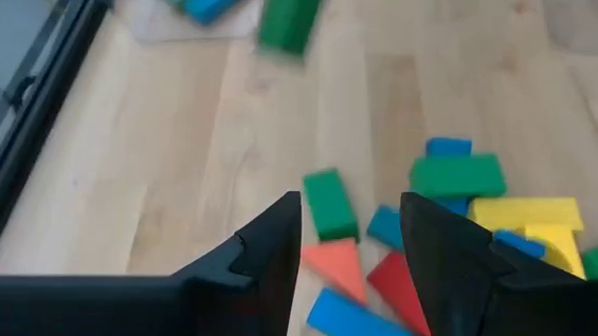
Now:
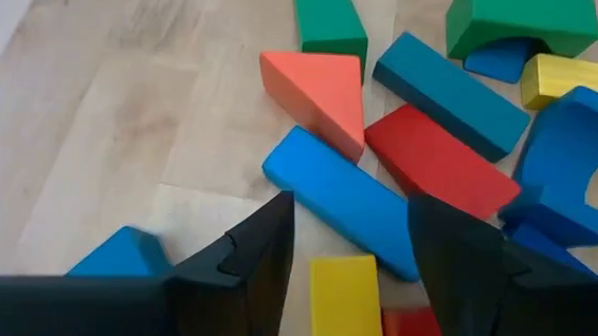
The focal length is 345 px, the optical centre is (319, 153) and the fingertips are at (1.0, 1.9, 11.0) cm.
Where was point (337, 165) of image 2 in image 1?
[352, 311]
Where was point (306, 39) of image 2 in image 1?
[319, 229]
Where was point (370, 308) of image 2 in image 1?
out of view
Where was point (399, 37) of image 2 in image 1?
[378, 209]
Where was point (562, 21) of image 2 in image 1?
[481, 184]
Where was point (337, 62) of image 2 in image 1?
[340, 246]
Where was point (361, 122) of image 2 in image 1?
[362, 280]
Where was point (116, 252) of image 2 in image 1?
out of view
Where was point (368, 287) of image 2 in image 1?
out of view
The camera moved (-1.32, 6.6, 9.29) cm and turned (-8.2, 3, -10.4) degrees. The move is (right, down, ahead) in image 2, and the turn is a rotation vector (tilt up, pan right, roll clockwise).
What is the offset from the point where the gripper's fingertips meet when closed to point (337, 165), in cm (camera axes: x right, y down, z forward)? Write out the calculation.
Match in image 1: (352, 311)
Lens distortion: small
With the camera's turn undone = (352, 311) rotated by (8.2, -3, 10.4) degrees = (310, 256)
Disparity in y = 256 - 165 = 91 px
Pixels from centre = 256 - 153 = 103 px
Depth = (focal length * move down - pixels from centre * move ahead) / disparity = (345 * 6.6 - 103 * 9.29) / 91 = (2277 - 956.87) / 91 = 1320.13 / 91 = 14.5 cm
Right of the camera = (x - centre x) * depth / focal length = (337 - 319) * 14.5 / 345 = 0.8 cm
Down from the camera = (y - centre y) * depth / focal length = (165 - 153) * 14.5 / 345 = 0.5 cm
Offset = (right, down, depth) - fingertips = (0.8, 0.5, 14.5) - (1.0, 1.9, 11.0) = (-0.2, -1.4, 3.5) cm
Would the fingertips close on that exact spot? no
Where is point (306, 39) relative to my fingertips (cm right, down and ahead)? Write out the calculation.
Match in image 1: (319, 229)
Lens distortion: small
With the camera's turn undone = (319, 229) rotated by (8.2, -3, 10.4) degrees = (292, 176)
Disparity in y = 176 - 39 = 137 px
Pixels from centre = 176 - 153 = 23 px
Depth = (focal length * move down - pixels from centre * move ahead) / disparity = (345 * 6.6 - 23 * 9.29) / 137 = (2277 - 213.67) / 137 = 2063.33 / 137 = 15.1 cm
Right of the camera = (x - centre x) * depth / focal length = (306 - 319) * 15.1 / 345 = -0.6 cm
Down from the camera = (y - centre y) * depth / focal length = (39 - 153) * 15.1 / 345 = -5.0 cm
Offset = (right, down, depth) - fingertips = (-0.6, -5.0, 15.1) - (1.0, 1.9, 11.0) = (-1.6, -6.9, 4.1) cm
Would the fingertips close on that exact spot? no
